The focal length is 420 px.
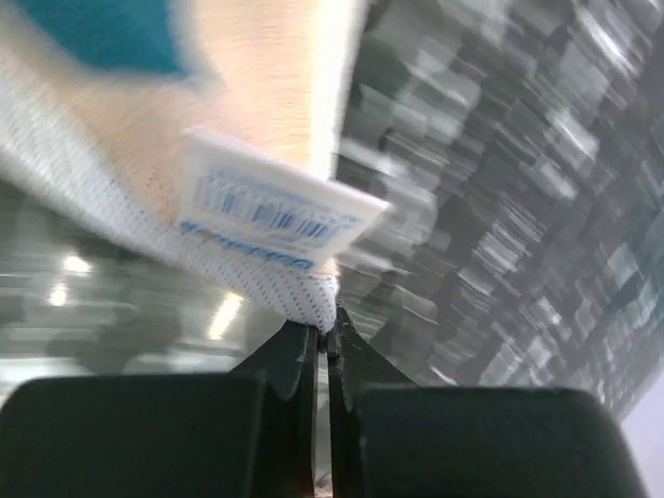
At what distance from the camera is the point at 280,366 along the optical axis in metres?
0.086

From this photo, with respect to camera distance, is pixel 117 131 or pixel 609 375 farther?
pixel 609 375

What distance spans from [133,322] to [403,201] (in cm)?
12.7

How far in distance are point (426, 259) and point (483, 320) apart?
0.093 metres

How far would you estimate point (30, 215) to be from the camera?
124 millimetres

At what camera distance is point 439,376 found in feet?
0.266

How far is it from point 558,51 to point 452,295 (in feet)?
0.462

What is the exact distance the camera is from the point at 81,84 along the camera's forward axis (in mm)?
122

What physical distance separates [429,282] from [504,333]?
116 millimetres

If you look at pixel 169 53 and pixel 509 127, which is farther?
pixel 509 127

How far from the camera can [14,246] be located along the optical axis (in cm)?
12.5

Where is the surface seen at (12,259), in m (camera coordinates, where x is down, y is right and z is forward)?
(0.003, -0.097, 0.126)

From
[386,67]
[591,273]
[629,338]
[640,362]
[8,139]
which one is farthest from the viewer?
[640,362]

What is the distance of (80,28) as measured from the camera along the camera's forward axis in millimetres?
115

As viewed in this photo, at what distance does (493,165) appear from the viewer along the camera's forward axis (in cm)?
22.4

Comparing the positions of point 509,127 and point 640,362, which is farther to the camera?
point 640,362

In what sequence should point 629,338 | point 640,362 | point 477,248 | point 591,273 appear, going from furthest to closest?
point 640,362 > point 629,338 > point 591,273 > point 477,248

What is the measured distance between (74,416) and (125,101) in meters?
0.120

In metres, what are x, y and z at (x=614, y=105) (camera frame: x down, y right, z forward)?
(-0.089, 0.174, 0.260)

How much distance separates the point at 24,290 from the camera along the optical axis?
5.18 inches

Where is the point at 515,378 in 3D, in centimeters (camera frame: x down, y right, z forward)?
(11.2, 15.9, 36.3)

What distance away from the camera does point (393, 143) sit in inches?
7.22

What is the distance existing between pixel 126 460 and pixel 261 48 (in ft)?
0.429
